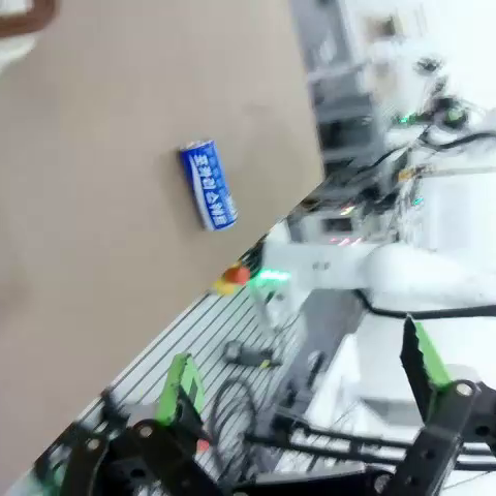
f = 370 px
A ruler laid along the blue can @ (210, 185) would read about 13.3cm.
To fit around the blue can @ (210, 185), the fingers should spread 5.1cm.
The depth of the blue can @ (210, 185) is 52.6cm.
